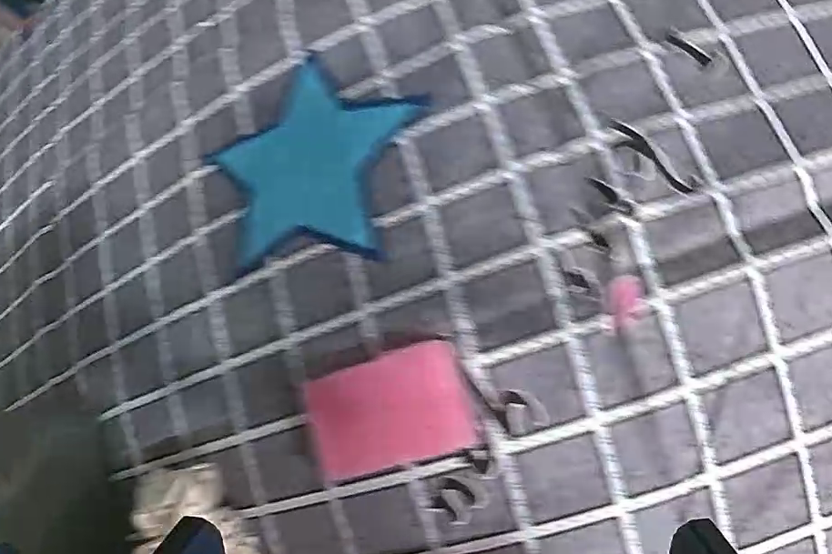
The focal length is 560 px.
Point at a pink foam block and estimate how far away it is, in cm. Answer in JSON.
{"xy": [401, 408], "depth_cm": 22.7}
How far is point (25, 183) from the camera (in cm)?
34.6
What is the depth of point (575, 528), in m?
0.227
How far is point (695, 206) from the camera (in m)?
0.215
